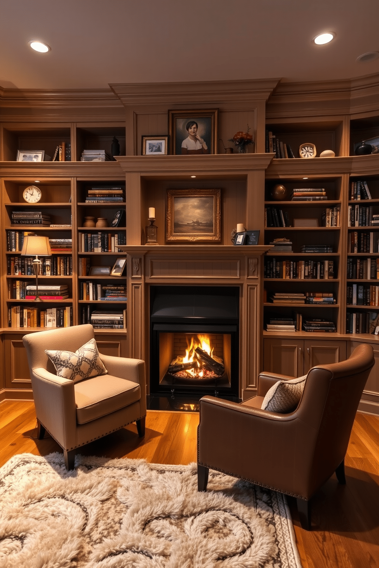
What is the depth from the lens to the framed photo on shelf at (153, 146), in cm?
360.2
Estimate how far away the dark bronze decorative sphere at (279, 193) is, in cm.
371.7
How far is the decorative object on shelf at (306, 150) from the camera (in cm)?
368.4
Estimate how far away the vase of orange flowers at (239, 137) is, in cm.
345.1
